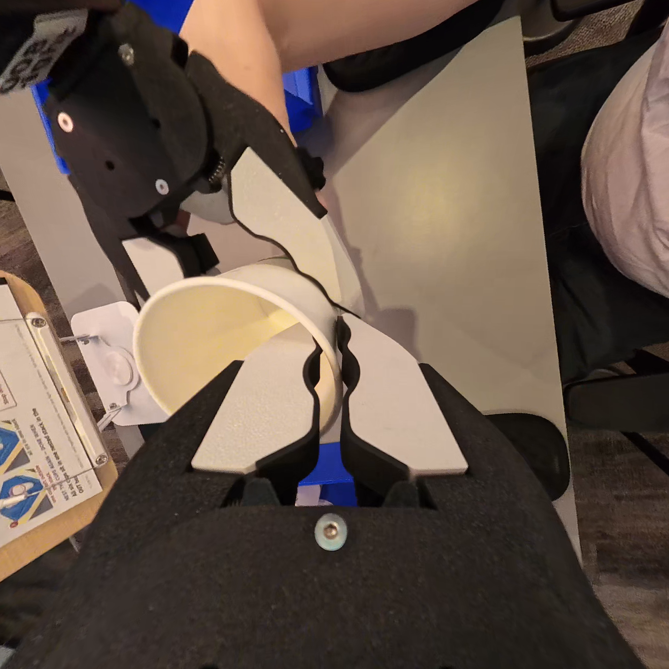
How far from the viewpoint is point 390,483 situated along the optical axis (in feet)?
0.220

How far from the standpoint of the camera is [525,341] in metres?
0.334

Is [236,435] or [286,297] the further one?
[286,297]

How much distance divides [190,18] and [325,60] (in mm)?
97

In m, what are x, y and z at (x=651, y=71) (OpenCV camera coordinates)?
(0.280, -0.232, 0.248)

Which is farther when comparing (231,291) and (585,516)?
(585,516)

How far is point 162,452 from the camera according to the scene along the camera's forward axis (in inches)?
2.59

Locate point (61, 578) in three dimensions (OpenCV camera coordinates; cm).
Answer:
(-233.4, 208.7, 240.0)

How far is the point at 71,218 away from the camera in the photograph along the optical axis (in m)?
0.462

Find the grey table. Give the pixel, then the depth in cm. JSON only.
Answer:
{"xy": [452, 217], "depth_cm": 32.1}

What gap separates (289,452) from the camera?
0.219 ft

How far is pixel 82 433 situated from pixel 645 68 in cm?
76.8

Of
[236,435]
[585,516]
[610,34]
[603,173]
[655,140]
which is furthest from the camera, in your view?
[585,516]

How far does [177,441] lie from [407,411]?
2.34 inches

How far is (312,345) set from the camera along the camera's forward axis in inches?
4.09

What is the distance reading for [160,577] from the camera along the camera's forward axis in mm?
43

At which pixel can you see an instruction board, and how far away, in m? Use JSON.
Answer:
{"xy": [43, 434], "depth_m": 0.342}

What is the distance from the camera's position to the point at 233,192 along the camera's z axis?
4.83 inches

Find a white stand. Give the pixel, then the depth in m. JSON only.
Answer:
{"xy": [108, 362], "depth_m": 0.504}

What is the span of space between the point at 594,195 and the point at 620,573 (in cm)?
158.0
